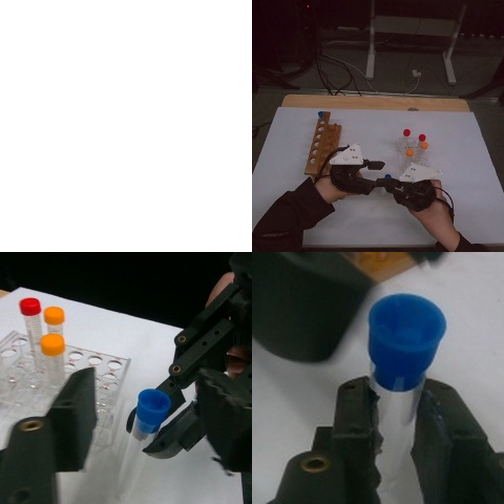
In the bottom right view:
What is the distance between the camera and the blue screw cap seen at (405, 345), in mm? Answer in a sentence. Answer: Along the camera's viewing axis, the blue screw cap seen at (405, 345) is 70 mm out.
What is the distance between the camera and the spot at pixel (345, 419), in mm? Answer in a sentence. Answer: Along the camera's viewing axis, the spot at pixel (345, 419) is 81 mm out.
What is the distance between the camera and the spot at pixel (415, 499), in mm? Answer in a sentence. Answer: Along the camera's viewing axis, the spot at pixel (415, 499) is 212 mm out.
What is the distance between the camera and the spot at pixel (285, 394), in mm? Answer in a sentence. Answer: Along the camera's viewing axis, the spot at pixel (285, 394) is 255 mm out.
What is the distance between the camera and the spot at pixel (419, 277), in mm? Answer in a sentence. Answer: Along the camera's viewing axis, the spot at pixel (419, 277) is 335 mm out.
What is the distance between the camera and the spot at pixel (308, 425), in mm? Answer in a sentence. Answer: Along the camera's viewing axis, the spot at pixel (308, 425) is 240 mm out.
